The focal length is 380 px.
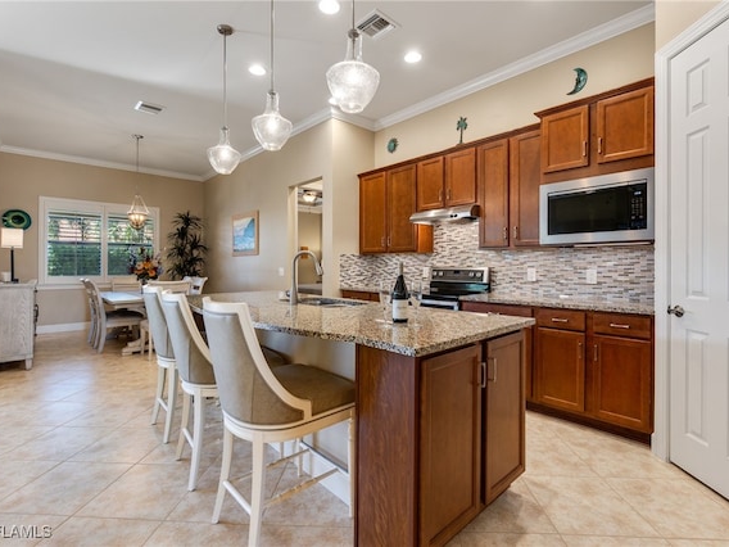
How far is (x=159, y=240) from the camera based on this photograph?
7530mm

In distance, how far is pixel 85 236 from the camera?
22.5ft

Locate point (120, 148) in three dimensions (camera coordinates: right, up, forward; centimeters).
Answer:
(-391, 200, 616)

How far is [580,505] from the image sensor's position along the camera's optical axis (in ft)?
6.00

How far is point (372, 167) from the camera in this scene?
510 cm

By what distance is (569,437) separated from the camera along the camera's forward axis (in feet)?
8.42

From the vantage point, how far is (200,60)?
359 cm

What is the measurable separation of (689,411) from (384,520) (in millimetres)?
1864

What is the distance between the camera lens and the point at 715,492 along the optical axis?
6.24ft

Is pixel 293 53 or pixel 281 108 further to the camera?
pixel 281 108

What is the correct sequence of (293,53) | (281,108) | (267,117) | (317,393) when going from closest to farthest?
(317,393) < (267,117) < (293,53) < (281,108)

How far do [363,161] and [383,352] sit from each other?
399 cm

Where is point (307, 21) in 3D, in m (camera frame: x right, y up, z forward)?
(-0.44, 1.97, 2.97)

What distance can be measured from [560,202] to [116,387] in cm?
429

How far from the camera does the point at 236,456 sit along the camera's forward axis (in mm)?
2372

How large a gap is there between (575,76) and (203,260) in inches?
274

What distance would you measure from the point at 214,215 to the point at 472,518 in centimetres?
716

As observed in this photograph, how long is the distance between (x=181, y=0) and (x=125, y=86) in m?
1.78

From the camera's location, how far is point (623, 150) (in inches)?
102

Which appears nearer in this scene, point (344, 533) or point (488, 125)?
point (344, 533)

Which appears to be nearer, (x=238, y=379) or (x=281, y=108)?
(x=238, y=379)

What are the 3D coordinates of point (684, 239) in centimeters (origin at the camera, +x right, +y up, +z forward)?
(180, 19, 209)

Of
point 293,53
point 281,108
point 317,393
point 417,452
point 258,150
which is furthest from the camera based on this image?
point 258,150
